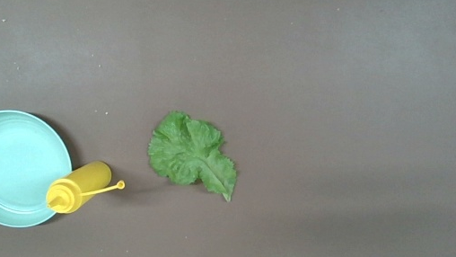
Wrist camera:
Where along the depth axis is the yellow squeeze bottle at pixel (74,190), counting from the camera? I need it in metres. Roughly 0.447 m
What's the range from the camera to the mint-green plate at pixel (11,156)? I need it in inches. Roughly 23.2 in
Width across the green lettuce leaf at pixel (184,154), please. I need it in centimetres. Roughly 14.1 cm
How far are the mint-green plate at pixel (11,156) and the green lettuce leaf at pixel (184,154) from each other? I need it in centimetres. Roughly 29.8 cm
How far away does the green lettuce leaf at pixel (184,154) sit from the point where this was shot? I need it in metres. Roughly 0.565 m
